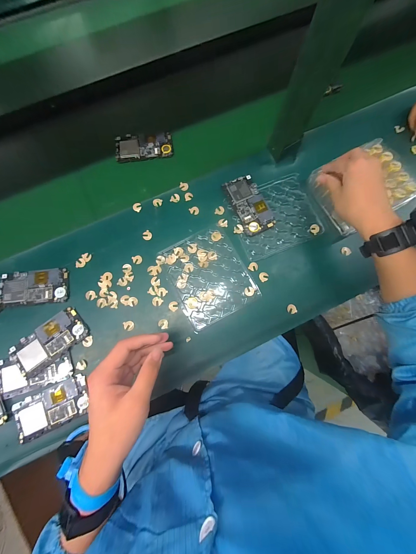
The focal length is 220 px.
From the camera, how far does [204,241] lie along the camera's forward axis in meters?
0.43

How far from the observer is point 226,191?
17.49 inches

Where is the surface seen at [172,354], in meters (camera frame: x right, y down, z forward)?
(-0.063, 0.139, 0.388)

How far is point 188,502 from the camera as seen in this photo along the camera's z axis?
235 millimetres

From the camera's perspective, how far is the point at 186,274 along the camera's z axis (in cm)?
41.7

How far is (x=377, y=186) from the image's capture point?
1.088 ft

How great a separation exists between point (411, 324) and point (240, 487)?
1.000ft

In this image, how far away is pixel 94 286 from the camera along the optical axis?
0.41 metres

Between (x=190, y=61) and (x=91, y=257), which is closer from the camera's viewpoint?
(x=91, y=257)

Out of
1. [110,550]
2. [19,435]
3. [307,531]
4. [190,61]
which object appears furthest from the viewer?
[190,61]

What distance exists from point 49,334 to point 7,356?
0.09 metres

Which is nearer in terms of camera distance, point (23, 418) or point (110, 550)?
point (110, 550)

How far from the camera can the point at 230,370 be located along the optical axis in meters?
0.55

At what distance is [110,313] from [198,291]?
6.63 inches

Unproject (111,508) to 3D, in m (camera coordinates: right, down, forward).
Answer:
(-0.117, 0.282, 0.262)

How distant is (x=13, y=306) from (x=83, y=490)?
328 millimetres

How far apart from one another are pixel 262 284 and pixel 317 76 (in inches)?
12.59

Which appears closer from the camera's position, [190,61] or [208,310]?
[208,310]

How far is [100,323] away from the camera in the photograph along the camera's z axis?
1.315 ft

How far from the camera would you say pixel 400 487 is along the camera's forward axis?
0.18 metres

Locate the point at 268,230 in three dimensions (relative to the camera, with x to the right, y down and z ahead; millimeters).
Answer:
(121, -92, 429)

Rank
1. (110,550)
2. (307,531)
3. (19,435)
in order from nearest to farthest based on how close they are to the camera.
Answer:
(307,531)
(110,550)
(19,435)

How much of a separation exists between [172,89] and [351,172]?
1.927 feet
